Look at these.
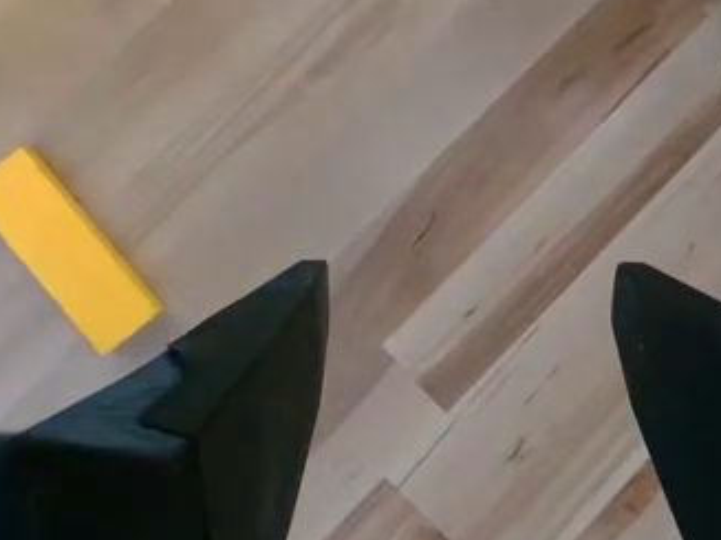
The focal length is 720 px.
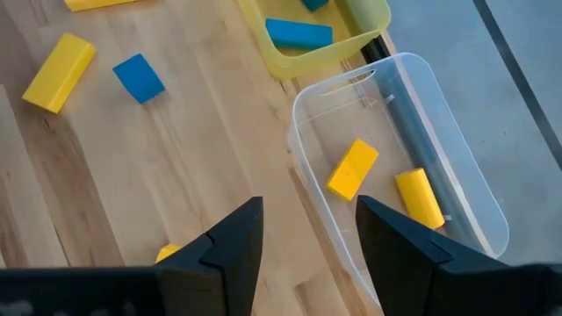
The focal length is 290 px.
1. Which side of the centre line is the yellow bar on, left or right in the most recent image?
left
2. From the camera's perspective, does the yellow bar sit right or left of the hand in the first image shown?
left
